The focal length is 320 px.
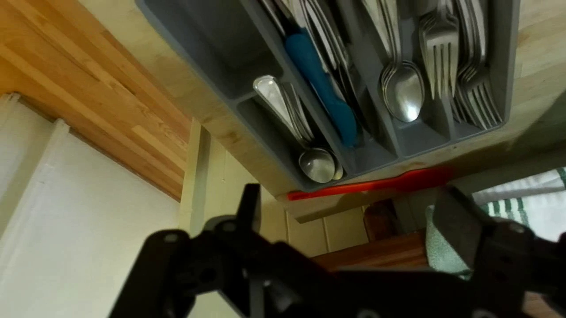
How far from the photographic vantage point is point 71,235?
145.7 centimetres

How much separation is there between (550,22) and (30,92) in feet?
5.764

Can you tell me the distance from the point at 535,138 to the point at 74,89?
1615mm

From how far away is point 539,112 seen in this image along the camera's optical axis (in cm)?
42.2

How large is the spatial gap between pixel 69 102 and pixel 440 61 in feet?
5.312

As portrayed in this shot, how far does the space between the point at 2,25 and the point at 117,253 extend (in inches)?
42.36

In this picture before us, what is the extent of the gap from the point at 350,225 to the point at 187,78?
0.398 m

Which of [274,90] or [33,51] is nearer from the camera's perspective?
[274,90]

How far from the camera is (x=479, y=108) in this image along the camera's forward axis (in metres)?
0.359

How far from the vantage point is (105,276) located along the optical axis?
1.544m

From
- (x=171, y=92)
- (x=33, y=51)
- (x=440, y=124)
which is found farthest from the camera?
(x=33, y=51)

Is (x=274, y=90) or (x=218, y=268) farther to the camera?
(x=274, y=90)

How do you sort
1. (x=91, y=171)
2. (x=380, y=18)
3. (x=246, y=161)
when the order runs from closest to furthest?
(x=380, y=18) < (x=246, y=161) < (x=91, y=171)

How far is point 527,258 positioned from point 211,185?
818 mm

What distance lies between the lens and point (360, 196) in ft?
1.779

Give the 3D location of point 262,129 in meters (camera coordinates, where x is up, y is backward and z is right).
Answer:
(0.034, -0.355, -0.025)

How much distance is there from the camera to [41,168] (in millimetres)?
1400

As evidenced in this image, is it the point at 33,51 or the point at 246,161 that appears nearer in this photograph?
the point at 246,161

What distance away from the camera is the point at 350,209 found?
606 millimetres

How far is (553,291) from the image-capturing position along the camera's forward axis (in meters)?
0.113

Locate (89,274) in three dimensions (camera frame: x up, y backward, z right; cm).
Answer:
(-52.3, -147.7, -89.1)

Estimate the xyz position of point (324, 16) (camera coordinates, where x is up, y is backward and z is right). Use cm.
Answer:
(12.0, -26.9, 3.3)

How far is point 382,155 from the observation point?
0.412m
